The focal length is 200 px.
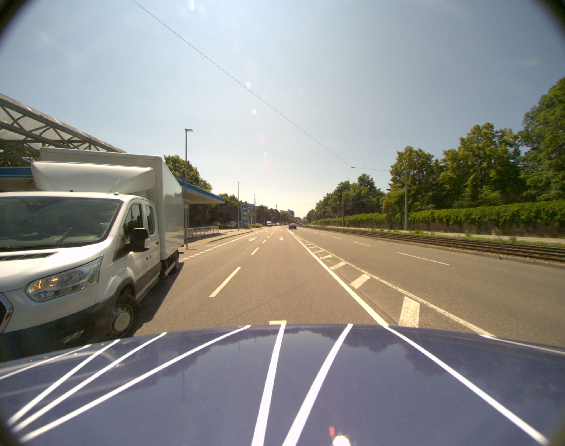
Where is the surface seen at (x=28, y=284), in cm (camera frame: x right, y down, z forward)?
(-236, 55, 183)

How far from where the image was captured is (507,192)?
27.9m

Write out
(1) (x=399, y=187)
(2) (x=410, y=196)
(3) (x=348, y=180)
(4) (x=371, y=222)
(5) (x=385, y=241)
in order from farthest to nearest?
(3) (x=348, y=180), (4) (x=371, y=222), (1) (x=399, y=187), (2) (x=410, y=196), (5) (x=385, y=241)

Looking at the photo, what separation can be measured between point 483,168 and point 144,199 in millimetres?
44336

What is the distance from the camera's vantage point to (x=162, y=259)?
4.91 meters

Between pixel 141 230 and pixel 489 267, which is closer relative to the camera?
pixel 141 230

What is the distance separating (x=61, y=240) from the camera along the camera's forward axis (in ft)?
10.8

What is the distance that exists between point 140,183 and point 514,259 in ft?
44.3

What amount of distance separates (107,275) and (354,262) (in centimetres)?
763

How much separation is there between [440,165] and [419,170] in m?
3.02

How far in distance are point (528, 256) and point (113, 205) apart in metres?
16.0

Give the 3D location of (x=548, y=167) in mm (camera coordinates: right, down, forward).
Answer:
(23202, -5032, 17367)

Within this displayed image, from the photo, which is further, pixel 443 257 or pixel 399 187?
pixel 399 187

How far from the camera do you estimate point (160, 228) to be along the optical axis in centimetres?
485

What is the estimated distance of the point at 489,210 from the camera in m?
19.8

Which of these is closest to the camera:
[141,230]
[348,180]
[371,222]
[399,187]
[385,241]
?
[141,230]

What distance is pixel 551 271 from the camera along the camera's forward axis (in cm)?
653

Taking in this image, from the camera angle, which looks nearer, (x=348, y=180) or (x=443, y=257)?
(x=443, y=257)

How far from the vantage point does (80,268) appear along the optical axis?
7.08 feet

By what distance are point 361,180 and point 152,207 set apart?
71.1m

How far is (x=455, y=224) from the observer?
23918 mm

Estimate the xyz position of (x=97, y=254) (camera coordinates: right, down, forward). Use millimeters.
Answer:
(-2293, 360, 2447)

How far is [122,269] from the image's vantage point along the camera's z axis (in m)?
2.84
